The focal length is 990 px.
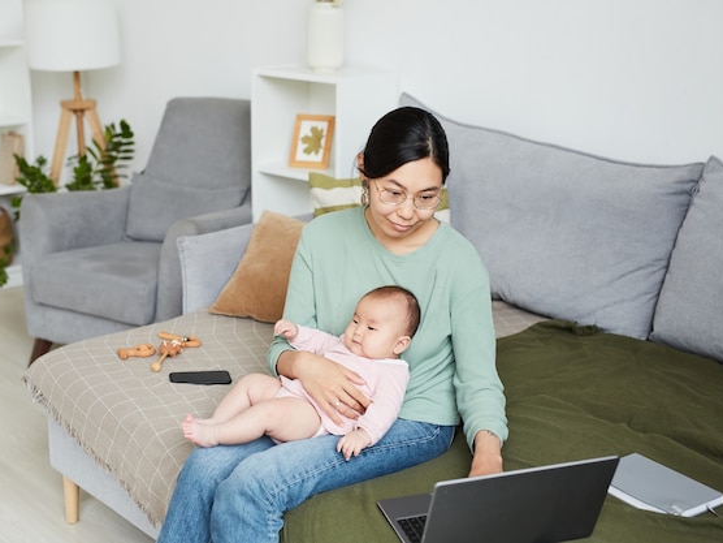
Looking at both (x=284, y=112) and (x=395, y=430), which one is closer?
(x=395, y=430)

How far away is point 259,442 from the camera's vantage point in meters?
1.81

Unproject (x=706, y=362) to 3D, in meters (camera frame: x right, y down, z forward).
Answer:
(0.79, 0.21, 2.27)

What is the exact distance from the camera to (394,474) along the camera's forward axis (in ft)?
5.92

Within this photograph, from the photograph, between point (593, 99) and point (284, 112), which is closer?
point (593, 99)

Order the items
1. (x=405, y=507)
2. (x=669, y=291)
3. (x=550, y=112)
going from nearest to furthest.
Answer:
(x=405, y=507)
(x=669, y=291)
(x=550, y=112)

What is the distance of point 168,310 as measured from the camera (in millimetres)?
3067

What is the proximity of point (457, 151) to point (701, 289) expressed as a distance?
0.85 m

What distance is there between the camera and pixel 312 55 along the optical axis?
3.24m

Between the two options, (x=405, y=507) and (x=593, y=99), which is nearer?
(x=405, y=507)

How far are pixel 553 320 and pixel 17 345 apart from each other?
210cm

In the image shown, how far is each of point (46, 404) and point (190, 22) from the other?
2.14 meters

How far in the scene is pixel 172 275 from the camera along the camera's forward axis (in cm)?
303

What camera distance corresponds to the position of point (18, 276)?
4.35 metres

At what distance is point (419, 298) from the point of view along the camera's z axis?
6.27 ft

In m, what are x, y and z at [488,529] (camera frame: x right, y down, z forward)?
(0.19, 0.39, 1.48)

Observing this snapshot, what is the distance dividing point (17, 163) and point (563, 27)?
90.6 inches

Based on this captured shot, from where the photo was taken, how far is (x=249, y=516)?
1.63 metres

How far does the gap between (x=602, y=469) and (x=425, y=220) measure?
23.1 inches

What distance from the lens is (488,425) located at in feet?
5.77

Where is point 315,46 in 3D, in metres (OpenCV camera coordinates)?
(-0.15, -0.73, 3.23)

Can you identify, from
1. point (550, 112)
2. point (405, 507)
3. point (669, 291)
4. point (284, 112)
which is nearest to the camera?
point (405, 507)

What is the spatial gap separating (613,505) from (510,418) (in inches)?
14.8
